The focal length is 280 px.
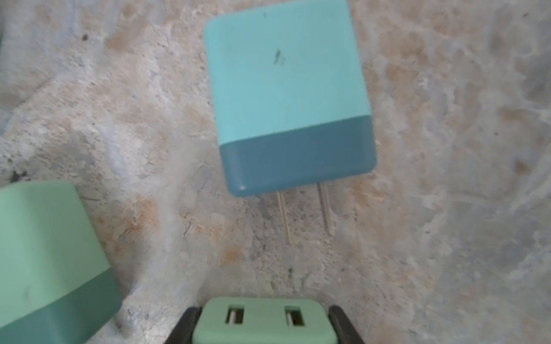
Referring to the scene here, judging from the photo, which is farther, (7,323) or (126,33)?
(126,33)

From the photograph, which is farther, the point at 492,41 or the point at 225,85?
the point at 492,41

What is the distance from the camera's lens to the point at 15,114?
0.301ft

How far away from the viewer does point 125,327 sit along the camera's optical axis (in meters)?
0.096

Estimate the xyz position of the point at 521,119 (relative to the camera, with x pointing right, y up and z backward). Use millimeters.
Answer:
(85, 17, -102)

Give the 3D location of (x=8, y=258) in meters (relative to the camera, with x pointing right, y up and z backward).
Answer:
(-0.070, -0.021, -0.069)

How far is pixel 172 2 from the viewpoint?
0.309 ft

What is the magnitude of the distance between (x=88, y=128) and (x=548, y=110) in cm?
16.1

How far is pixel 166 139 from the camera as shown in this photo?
9.5 centimetres

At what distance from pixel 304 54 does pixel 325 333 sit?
0.231 ft

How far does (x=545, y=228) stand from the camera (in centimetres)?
10.4

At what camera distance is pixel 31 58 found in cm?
9.2

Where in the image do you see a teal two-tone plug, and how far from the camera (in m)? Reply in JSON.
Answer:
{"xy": [289, 93], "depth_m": 0.071}

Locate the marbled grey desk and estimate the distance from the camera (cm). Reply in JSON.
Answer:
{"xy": [496, 114], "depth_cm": 10.2}

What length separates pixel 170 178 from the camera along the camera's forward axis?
0.096m

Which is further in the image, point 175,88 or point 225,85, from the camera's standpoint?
point 175,88

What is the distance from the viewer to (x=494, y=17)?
0.101 m

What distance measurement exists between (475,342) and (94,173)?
0.145 metres
